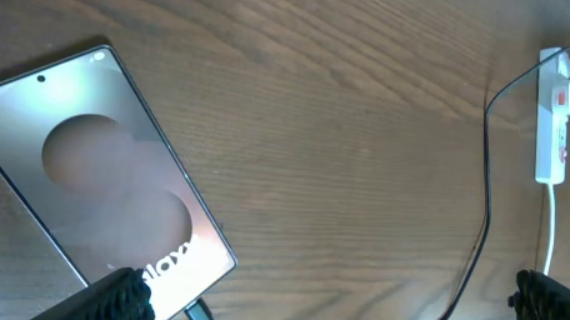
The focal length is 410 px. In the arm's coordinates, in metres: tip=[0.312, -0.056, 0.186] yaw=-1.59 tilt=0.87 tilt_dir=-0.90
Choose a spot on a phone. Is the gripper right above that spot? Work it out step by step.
Phone: at (61, 125)
Where the gripper would land: (122, 216)
Gap right in the image: about -0.032 m
Gap up in the image: about 0.050 m
Image right, in the arm's axes = (cos(yaw), sin(yaw)) = (cos(-1.59), sin(-1.59)) = (-0.019, -1.000)
Image up, in the arm's axes = (-sin(yaw), cos(yaw)) = (1.000, -0.019)
Move = gap right * image right + gap up * image up = -0.032 * (-0.019, -1.000) + 0.050 * (1.000, -0.019) = (0.051, 0.031) m
Target = tip + move = (0.312, -0.056) + (0.051, 0.031) = (0.363, -0.025) m
Distance to move = sqrt(0.051^2 + 0.031^2) = 0.060 m
Lined up (within 0.02 m)? 0.060 >= 0.02, so no
